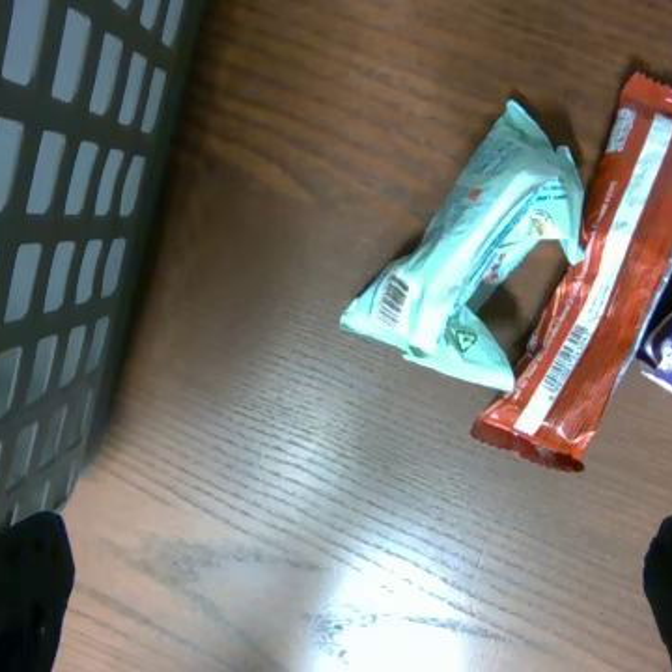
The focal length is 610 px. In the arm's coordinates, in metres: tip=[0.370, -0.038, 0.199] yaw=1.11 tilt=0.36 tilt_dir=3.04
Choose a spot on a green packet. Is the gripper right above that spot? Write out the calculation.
Green packet: pixel (512, 204)
Where the gripper would land: (405, 363)
Offset right in the picture ≈ 0.041 m
Offset up in the picture ≈ 0.070 m
Picture right, in the arm's axes = (cos(yaw), sin(yaw)) = (cos(1.11), sin(1.11)) = (0.445, 0.896)
Picture up, in the arm's axes = (-sin(yaw), cos(yaw)) = (-0.896, 0.445)
Move = offset right · picture right + offset up · picture up = 0.041 · (0.445, 0.896) + 0.070 · (-0.896, 0.445) = (-0.044, 0.068) m
Goal = tip + move = (0.370, -0.038) + (-0.044, 0.068) = (0.326, 0.030) m
Length of the move = √((-0.044)² + 0.068²) = 0.081 m
Lined up (within 0.02 m)? 0.081 ≥ 0.02, so no
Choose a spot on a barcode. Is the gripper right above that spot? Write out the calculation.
Barcode: pixel (396, 288)
Where the gripper would land: (405, 363)
Offset right in the picture ≈ -0.004 m
Offset up in the picture ≈ 0.035 m
Picture right, in the arm's axes = (cos(yaw), sin(yaw)) = (cos(1.11), sin(1.11)) = (0.445, 0.896)
Picture up, in the arm's axes = (-sin(yaw), cos(yaw)) = (-0.896, 0.445)
Move = offset right · picture right + offset up · picture up = -0.004 · (0.445, 0.896) + 0.035 · (-0.896, 0.445) = (-0.033, 0.012) m
Goal = tip + move = (0.370, -0.038) + (-0.033, 0.012) = (0.337, -0.026) m
Length of the move = √((-0.033)² + 0.012²) = 0.035 m
Lined up (within 0.02 m)? 0.035 ≥ 0.02, so no
